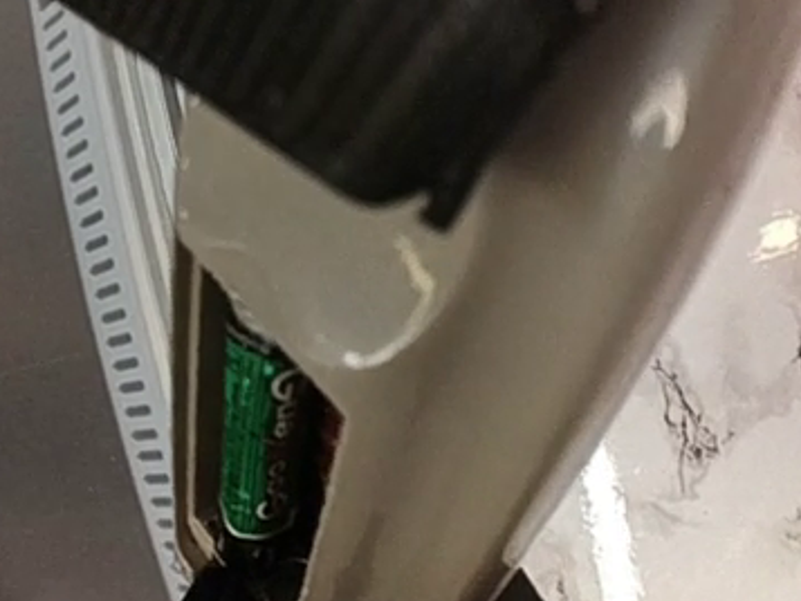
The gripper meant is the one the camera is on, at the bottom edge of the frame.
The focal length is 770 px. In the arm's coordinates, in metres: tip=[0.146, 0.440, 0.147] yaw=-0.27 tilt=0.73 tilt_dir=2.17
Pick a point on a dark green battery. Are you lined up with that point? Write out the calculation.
Dark green battery: at (270, 415)
Spot straight below the gripper: (356, 589)
Offset right in the picture ≈ 0.001 m
Offset up in the picture ≈ 0.029 m
Picture right, in the arm's axes = (cos(yaw), sin(yaw)) = (cos(-0.27), sin(-0.27)) = (0.964, -0.267)
Picture up, in the arm's axes = (-sin(yaw), cos(yaw)) = (0.267, 0.964)
Move = offset right * picture right + offset up * picture up = 0.001 * (0.964, -0.267) + 0.029 * (0.267, 0.964) = (0.009, 0.028) m
Goal = tip + move = (0.146, 0.440) + (0.009, 0.028) = (0.155, 0.468) m
Length of the move = sqrt(0.009^2 + 0.028^2) = 0.029 m
Lined up (within 0.02 m)? 0.029 >= 0.02, so no
